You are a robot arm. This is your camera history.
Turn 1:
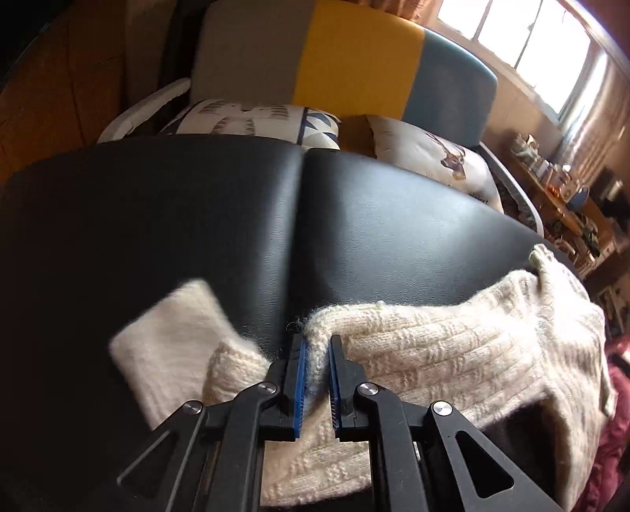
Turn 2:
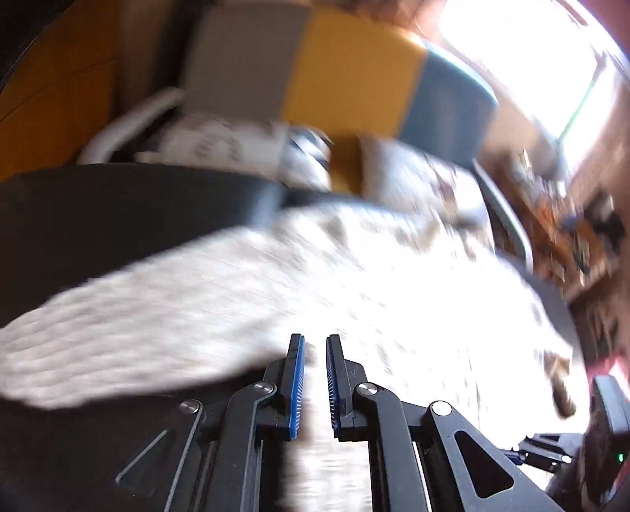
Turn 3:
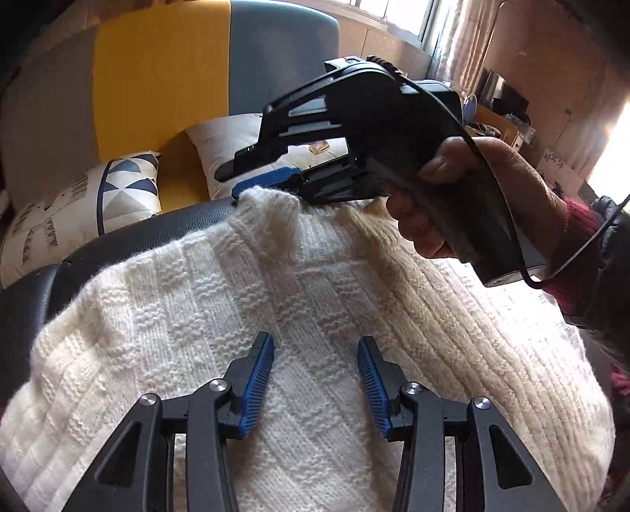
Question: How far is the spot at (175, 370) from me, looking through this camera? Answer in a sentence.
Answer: That's 9.6 centimeters.

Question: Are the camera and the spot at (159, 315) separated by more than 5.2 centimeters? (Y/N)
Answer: Y.

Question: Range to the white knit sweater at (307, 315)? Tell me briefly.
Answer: 13.1 centimeters.

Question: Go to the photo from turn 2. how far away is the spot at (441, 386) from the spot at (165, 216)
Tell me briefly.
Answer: About 32.2 centimeters, straight-line.

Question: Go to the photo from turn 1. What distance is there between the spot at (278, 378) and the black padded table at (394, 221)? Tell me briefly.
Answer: 23.4 centimeters or so.

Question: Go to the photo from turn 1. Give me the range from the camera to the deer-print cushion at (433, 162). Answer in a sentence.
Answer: It's 60.3 centimeters away.

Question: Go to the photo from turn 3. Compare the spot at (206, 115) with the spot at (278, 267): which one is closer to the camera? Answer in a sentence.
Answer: The spot at (278, 267) is nearer.

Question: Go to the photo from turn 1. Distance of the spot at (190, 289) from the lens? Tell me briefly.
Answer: Close to 17.1 centimeters.

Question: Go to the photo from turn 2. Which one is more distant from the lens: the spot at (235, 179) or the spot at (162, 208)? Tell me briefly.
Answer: Farther: the spot at (235, 179)

